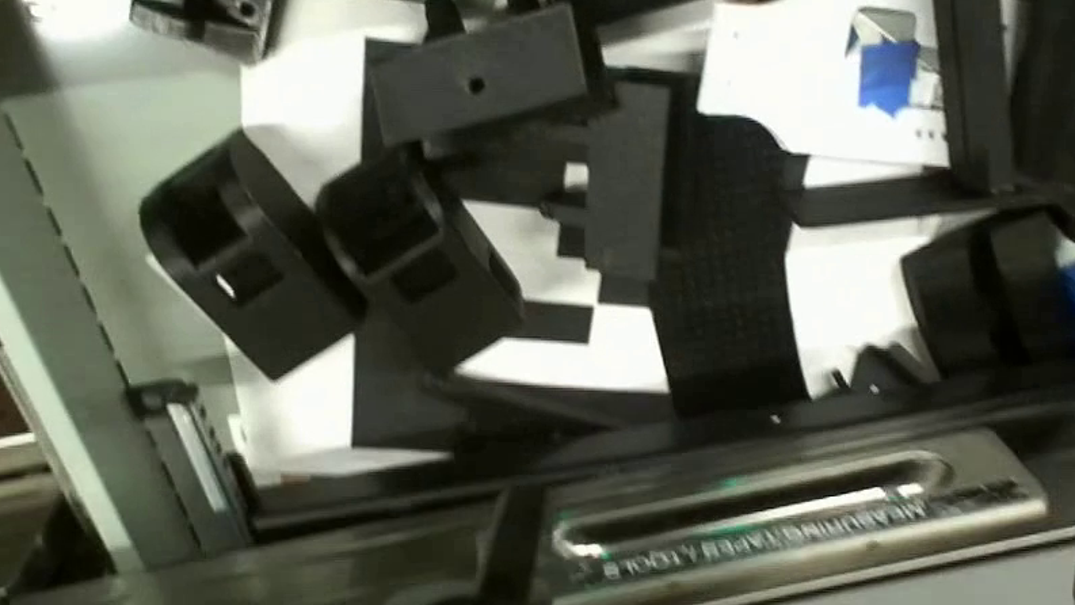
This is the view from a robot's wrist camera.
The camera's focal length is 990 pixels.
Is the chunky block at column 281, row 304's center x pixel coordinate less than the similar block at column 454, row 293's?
yes

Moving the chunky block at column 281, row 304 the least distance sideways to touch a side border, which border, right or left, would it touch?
left

